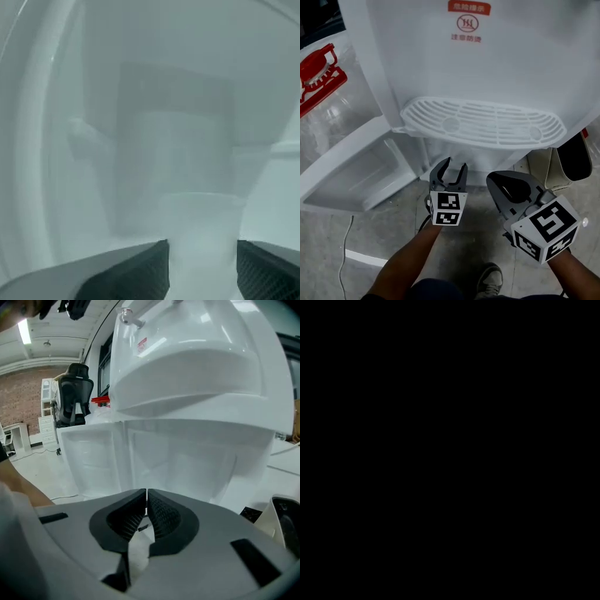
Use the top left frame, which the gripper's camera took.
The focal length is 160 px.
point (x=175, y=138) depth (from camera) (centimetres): 24
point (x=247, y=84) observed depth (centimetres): 20
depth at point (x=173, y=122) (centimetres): 24
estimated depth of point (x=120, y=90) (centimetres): 23
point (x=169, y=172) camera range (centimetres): 24
